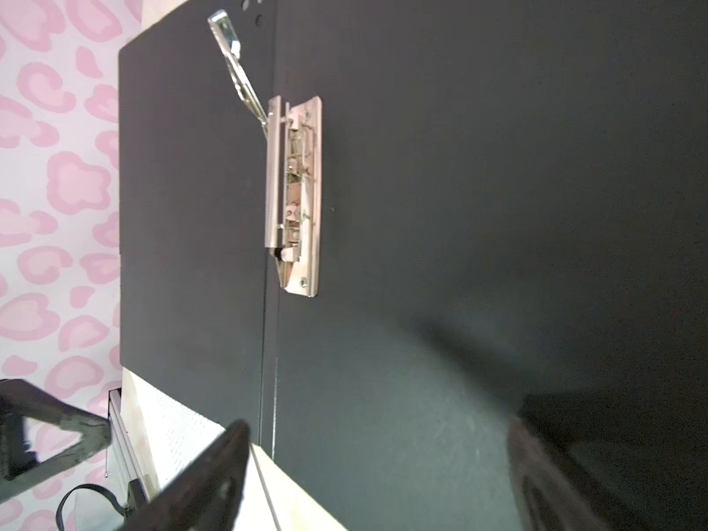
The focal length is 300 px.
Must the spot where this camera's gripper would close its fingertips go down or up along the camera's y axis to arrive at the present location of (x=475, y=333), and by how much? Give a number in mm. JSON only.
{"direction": "up", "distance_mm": 29}

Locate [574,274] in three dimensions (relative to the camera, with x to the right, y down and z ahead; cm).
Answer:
(6.1, 0.2, 7.7)

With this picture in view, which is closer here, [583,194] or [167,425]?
[583,194]

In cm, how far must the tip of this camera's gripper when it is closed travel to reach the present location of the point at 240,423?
4.1

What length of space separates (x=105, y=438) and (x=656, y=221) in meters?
0.274

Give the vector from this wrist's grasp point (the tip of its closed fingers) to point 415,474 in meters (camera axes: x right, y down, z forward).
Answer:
(0.018, 0.026, 0.021)

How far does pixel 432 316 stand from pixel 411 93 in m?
0.082

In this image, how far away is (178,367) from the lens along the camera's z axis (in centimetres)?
26.8

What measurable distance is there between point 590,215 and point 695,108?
29 mm

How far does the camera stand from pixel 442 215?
0.344ft

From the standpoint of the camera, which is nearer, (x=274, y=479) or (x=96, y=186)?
(x=274, y=479)

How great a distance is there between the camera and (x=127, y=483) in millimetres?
490

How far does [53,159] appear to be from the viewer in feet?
1.611

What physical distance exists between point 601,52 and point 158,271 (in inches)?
12.58

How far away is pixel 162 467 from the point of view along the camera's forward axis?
36.3 centimetres

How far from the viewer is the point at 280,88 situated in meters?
0.179

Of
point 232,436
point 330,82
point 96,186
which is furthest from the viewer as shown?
point 96,186

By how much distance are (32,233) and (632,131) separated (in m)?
0.699

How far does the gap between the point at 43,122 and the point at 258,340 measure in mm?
541

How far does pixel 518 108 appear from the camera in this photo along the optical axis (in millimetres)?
88

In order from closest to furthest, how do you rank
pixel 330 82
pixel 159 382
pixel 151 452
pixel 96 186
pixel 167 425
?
1. pixel 330 82
2. pixel 159 382
3. pixel 167 425
4. pixel 151 452
5. pixel 96 186

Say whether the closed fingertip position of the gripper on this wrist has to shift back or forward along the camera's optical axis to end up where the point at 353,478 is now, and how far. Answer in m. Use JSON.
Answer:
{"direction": "forward", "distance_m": 0.045}

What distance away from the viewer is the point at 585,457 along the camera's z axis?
76 millimetres

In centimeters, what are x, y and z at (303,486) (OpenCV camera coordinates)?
(-2.7, 11.5, 16.9)

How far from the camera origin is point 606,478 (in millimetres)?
73

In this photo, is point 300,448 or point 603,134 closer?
point 603,134

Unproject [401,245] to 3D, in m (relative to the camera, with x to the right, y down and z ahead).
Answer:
(0.019, -0.007, 0.117)
